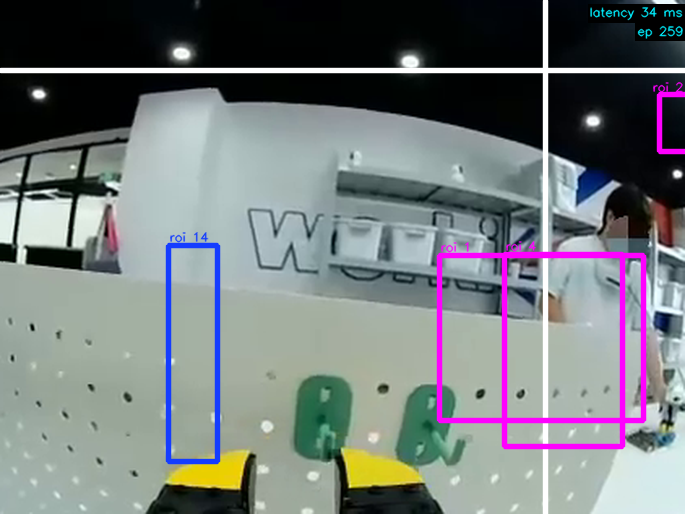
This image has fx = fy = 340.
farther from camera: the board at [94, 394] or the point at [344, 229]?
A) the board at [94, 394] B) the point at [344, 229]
B
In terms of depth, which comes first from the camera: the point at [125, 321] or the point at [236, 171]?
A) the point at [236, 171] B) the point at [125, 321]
B
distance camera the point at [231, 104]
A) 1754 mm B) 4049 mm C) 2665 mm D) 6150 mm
C
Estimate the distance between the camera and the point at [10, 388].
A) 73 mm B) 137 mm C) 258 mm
B
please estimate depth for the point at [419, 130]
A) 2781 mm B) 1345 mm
A
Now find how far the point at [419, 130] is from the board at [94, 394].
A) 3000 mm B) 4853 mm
A
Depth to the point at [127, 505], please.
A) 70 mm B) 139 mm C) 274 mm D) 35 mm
B
